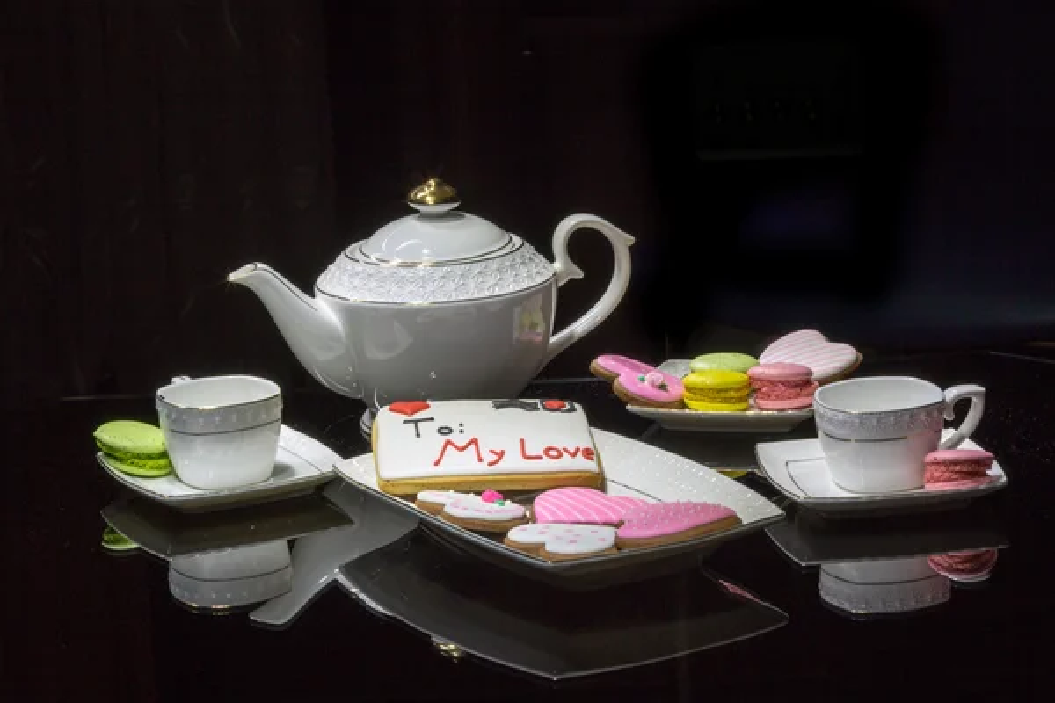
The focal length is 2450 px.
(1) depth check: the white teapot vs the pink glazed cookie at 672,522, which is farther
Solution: The white teapot
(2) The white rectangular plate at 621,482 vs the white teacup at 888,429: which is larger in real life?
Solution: The white rectangular plate
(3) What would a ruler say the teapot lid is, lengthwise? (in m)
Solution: 0.10 metres
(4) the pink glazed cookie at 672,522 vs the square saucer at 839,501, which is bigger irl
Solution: The square saucer
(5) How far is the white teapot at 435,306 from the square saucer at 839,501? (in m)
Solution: 0.31 metres
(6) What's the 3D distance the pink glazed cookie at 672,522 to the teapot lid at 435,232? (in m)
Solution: 0.34 metres
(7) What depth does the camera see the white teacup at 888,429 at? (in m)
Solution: 1.48 metres
